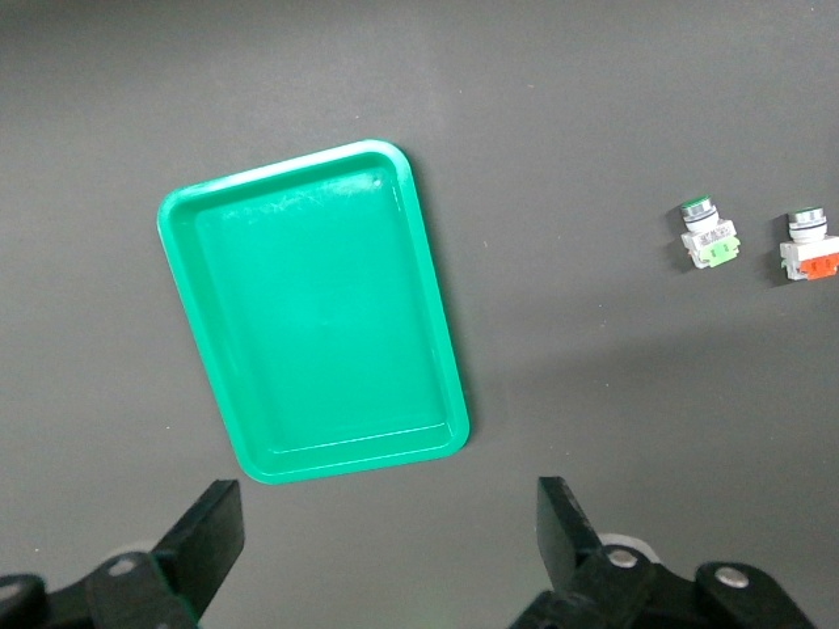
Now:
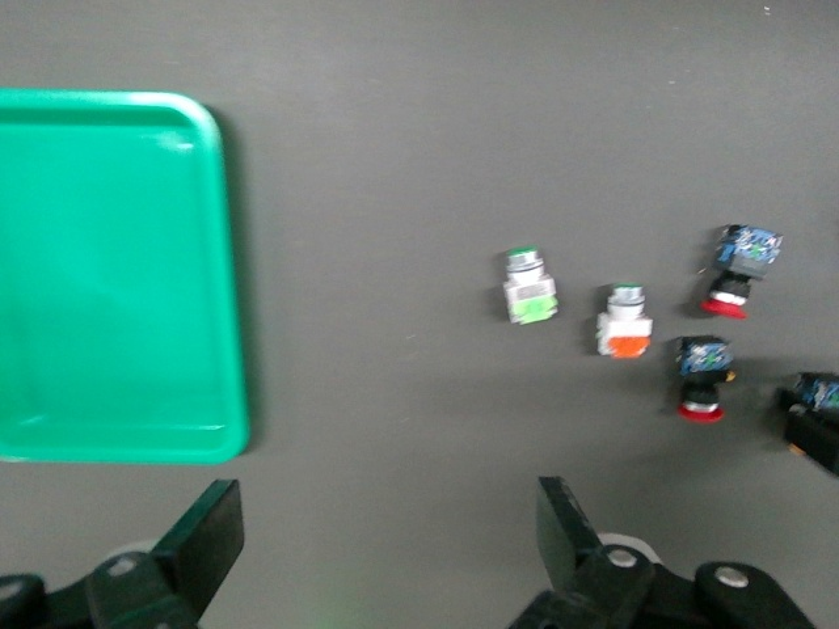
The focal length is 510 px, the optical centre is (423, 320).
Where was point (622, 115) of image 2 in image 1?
[769, 52]
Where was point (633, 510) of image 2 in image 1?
out of view
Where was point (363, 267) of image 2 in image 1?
[548, 252]
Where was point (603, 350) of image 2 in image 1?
[795, 276]
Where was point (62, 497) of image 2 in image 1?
[311, 514]
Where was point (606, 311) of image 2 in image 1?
[789, 238]
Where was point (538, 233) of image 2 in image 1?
[706, 182]
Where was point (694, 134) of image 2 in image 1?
out of view
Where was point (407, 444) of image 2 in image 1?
[614, 408]
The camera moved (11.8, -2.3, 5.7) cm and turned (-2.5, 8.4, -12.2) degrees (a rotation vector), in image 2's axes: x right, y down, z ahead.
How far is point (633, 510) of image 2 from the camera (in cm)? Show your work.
Same point in image 1: out of view, so can't triangulate
Estimated depth ≈ 52.8 cm
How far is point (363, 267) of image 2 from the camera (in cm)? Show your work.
Same point in image 1: (548, 252)
Lens distortion: small
With the camera's turn undone = (548, 252) rotated by (2.5, -8.4, 12.2) degrees = (485, 251)
Shift in x = 485 − 363 = 122 px
Pixels from centre = 485 − 423 = 62 px
Depth = (focal length × move right − pixels from centre × move ahead) ÷ shift = (510 × 11.8 − 62 × 5.7) ÷ 122 = (6018 − 353.4) ÷ 122 = 5664.6 ÷ 122 = 46.4 cm
